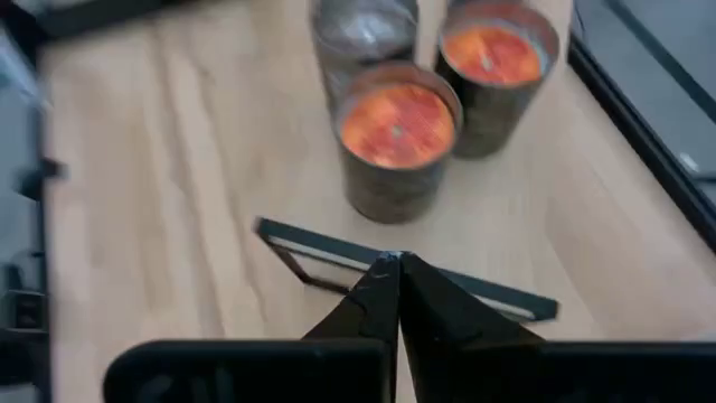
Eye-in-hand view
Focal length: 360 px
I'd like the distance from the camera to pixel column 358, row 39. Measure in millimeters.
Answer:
245 mm.
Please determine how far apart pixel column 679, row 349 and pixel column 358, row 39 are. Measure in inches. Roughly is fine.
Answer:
10 in.
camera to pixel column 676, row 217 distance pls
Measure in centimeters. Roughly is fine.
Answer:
42 cm.
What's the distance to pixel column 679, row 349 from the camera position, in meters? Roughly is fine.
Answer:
0.03 m.
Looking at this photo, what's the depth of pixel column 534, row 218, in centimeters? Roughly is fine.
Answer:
43 cm.
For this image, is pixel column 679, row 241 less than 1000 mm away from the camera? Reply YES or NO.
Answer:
YES.
